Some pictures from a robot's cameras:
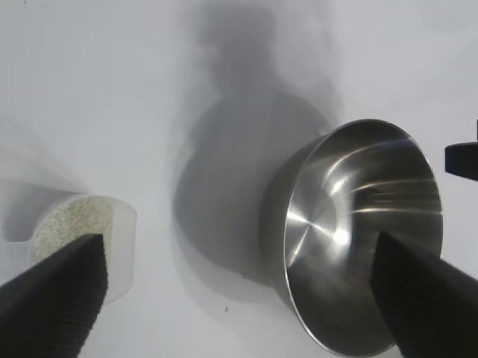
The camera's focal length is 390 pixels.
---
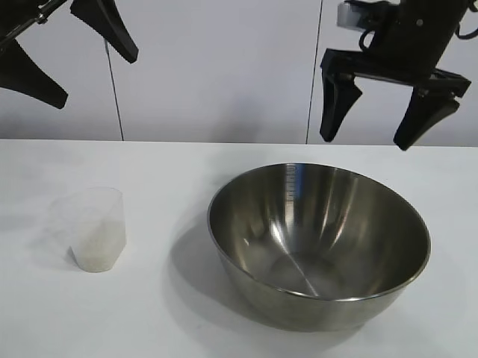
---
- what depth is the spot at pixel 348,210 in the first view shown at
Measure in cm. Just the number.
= 37.2
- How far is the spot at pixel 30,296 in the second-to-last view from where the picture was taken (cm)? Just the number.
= 8.4
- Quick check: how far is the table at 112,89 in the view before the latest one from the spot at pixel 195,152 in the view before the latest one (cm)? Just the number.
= 8.4
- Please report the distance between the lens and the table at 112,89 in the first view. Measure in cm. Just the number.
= 31.1
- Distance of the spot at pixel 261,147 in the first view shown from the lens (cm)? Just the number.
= 37.2
